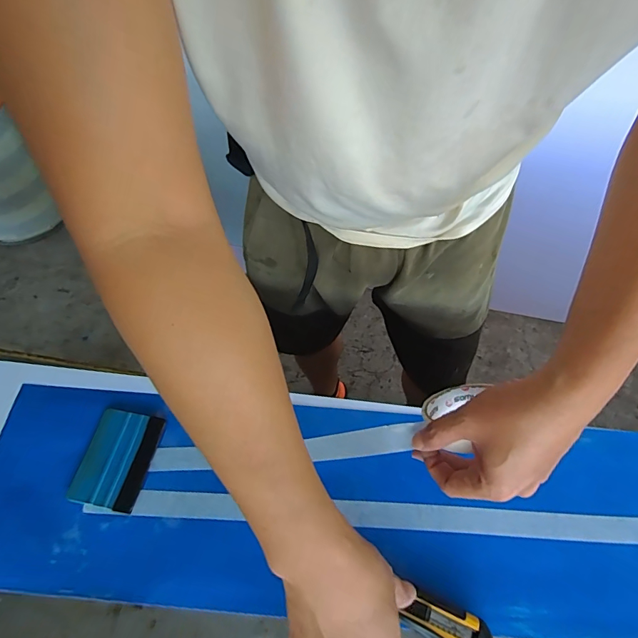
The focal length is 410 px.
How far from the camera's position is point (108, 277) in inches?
8.86

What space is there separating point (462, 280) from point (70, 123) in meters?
0.485

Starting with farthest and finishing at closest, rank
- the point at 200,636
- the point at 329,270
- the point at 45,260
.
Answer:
the point at 45,260, the point at 329,270, the point at 200,636

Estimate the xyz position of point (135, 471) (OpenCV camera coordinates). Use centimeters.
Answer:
(-19.4, 16.1, 42.8)

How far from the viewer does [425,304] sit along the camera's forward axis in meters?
0.584

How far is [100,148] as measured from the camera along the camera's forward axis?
0.624 feet

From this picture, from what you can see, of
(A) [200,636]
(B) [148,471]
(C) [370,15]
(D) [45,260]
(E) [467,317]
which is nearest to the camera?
(C) [370,15]

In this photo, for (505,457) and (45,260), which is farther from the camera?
(45,260)

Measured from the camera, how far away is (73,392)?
470mm

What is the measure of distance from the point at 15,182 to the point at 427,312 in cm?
143.9

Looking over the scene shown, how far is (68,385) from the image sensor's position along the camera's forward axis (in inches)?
19.16

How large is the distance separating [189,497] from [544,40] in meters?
0.478

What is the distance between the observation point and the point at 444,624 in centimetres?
36.4

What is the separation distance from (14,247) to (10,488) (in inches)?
56.50

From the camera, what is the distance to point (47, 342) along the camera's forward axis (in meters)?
1.338

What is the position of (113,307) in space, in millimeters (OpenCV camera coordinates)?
(-118, -6, 233)

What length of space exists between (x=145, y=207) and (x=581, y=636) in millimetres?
516

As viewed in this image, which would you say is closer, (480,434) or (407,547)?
(480,434)

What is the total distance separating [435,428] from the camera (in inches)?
13.23

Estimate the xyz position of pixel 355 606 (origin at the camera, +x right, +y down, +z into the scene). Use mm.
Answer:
(24, 186, 263)

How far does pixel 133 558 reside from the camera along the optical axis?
0.400 metres

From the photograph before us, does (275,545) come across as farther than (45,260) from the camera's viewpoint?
No

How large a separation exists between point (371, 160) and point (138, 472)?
383 millimetres
